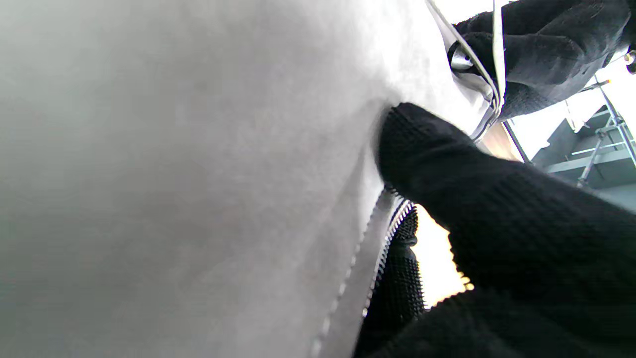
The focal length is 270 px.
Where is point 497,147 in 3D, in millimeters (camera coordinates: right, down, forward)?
(636, -111, 949)

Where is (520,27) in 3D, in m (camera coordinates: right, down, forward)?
(0.148, -0.110, 0.195)

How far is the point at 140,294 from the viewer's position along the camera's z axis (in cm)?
5.0

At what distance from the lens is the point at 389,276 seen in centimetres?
9.4

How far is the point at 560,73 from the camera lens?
0.163 metres

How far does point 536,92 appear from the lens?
18.3cm

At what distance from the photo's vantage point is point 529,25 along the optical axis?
0.191m

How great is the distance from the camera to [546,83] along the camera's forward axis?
0.552 feet

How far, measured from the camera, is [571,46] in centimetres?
15.8

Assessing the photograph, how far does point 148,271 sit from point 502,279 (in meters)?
0.070

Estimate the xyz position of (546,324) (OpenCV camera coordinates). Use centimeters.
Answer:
(4.0, 2.6, 4.7)

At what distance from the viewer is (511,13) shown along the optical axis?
0.654 ft

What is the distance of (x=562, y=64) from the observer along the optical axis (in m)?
0.160
